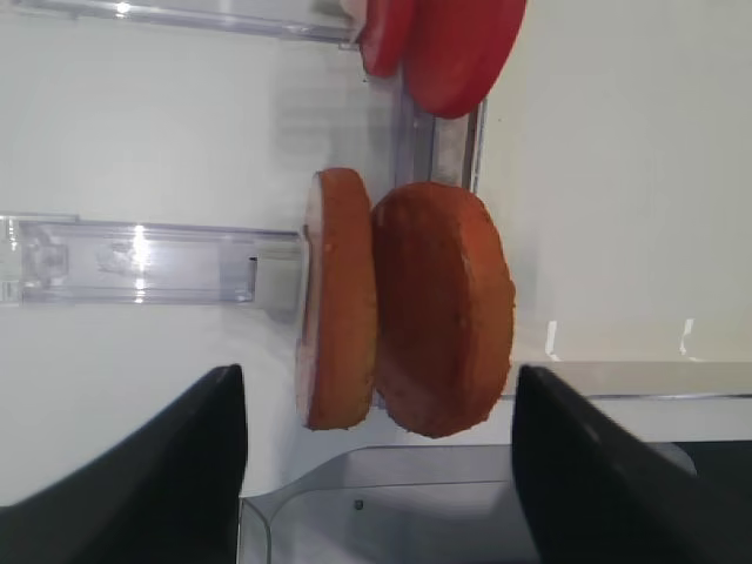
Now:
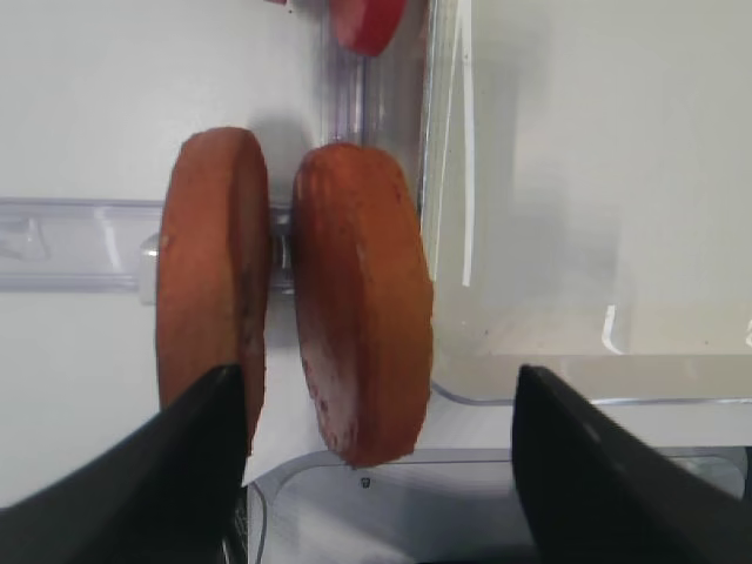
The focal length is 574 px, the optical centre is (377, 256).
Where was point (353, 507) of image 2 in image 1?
[345, 529]
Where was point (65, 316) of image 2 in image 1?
[155, 325]
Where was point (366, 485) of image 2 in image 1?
[359, 507]
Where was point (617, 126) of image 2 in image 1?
[609, 175]
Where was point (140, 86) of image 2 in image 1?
[238, 132]
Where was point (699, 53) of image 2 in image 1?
[670, 121]
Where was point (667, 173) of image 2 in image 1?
[647, 213]
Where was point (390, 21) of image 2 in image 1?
[477, 93]
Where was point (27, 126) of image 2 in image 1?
[140, 161]
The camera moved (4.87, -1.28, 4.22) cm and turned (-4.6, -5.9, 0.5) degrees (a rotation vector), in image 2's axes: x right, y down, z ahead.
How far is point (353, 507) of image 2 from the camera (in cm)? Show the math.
Same point in image 1: (345, 529)
Lens distortion: small
Without the rotation = (345, 529) rotated by (4.6, 5.9, -0.5) degrees = (406, 474)
Disparity in x = 406 - 353 = 53 px
Pixels from centre = 406 - 377 = 29 px
Depth = (focal length * move right - pixels from centre * move ahead) / disparity = (574 * 4.87 - 29 * 4.22) / 53 = (2795.38 - 122.38) / 53 = 2673 / 53 = 50.4 cm
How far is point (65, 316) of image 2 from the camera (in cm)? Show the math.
Same point in image 1: (155, 325)
Lens distortion: small
Without the rotation = (155, 325) rotated by (4.6, 5.9, -0.5) degrees = (222, 279)
Disparity in x = 222 - 65 = 157 px
Pixels from centre = 222 - 377 = -155 px
Depth = (focal length * move right - pixels from centre * move ahead) / disparity = (574 * 4.87 - (-155) * 4.22) / 157 = (2795.38 - (-654.1)) / 157 = 3449.48 / 157 = 22.0 cm
